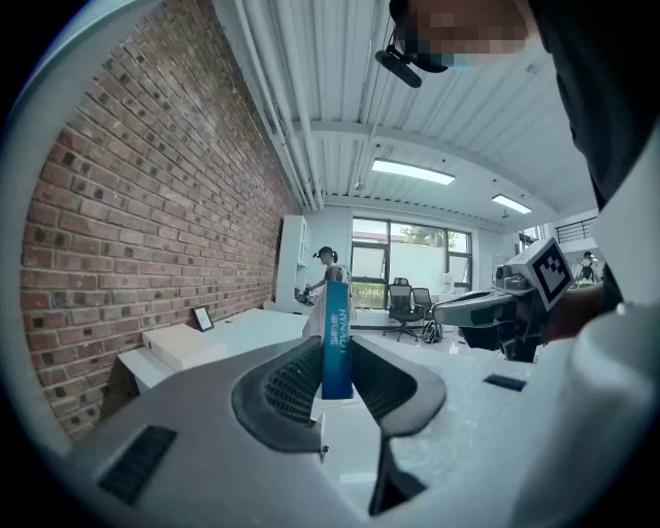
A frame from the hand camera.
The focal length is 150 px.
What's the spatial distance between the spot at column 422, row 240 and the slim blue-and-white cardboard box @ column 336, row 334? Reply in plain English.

approx 4.23 metres

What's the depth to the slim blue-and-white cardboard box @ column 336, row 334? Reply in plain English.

About 0.10 metres from the camera.

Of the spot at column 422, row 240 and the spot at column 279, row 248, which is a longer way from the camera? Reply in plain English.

The spot at column 422, row 240 is more distant.

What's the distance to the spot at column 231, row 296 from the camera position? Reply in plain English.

Somewhere near 1.09 metres.

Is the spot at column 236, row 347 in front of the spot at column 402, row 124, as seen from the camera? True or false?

True.

